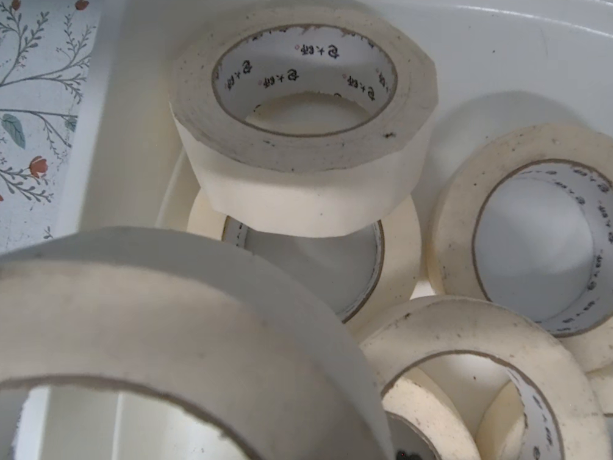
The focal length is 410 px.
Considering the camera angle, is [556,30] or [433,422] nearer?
[433,422]

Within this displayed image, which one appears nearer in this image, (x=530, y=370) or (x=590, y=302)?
(x=530, y=370)

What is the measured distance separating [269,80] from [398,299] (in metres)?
0.13

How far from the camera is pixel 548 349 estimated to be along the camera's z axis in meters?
0.15

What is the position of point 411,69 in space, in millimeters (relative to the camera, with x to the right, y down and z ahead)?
(50, -70, 191)

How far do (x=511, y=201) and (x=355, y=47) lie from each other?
120mm

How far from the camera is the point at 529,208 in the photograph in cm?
22.8

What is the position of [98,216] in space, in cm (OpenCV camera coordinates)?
(-9.1, -0.5, 19.6)

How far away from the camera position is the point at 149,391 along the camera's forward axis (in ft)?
0.23

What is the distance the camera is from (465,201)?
0.20 meters

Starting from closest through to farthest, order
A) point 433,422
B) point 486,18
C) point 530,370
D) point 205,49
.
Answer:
point 530,370 → point 433,422 → point 205,49 → point 486,18

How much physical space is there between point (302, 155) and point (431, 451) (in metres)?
0.15

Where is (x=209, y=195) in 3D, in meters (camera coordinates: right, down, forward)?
(-0.043, -0.014, 0.195)

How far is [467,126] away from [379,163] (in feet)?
0.33

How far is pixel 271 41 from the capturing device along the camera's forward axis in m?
0.23

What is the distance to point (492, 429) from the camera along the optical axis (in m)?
0.20

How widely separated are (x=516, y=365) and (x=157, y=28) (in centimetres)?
22.1

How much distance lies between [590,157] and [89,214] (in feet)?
0.78

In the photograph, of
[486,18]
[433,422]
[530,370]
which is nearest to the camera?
[530,370]

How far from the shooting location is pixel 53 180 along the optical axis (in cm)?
27.5

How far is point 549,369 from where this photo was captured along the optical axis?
0.15 m

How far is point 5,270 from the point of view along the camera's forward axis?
0.07 m

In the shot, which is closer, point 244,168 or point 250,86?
point 244,168
